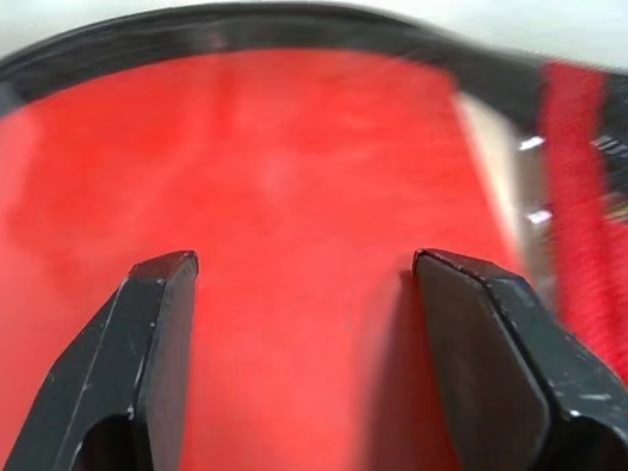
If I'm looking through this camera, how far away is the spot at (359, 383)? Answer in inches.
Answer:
3.8
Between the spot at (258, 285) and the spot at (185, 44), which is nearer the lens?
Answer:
spot at (258, 285)
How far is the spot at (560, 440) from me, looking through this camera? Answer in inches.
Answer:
2.5
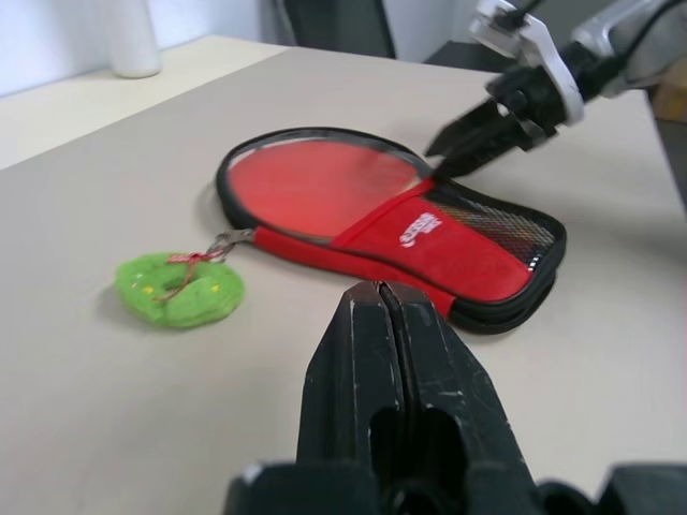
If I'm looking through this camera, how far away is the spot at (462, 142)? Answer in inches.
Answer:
13.3
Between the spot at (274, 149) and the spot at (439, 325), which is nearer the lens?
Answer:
spot at (439, 325)
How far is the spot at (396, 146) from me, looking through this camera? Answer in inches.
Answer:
15.8
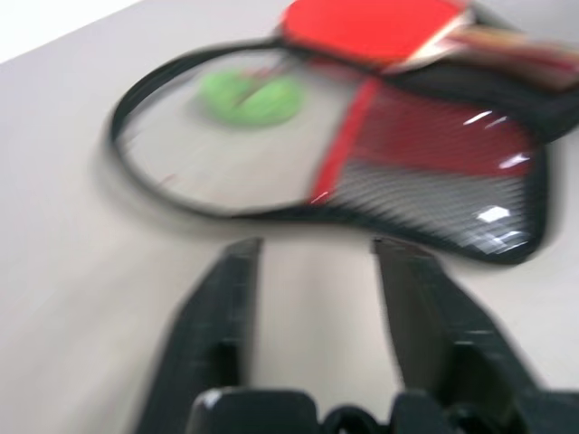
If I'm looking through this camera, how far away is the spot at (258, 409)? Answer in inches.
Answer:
2.2
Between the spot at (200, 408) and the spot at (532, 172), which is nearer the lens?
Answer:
spot at (200, 408)
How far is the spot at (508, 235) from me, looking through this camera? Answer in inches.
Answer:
6.9
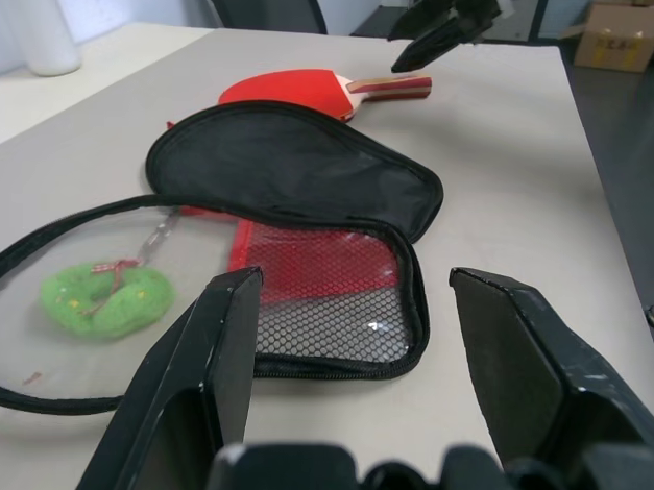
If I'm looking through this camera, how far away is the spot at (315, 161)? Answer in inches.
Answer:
14.6
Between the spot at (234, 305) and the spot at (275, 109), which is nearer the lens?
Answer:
spot at (234, 305)
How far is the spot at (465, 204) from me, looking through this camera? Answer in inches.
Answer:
12.7
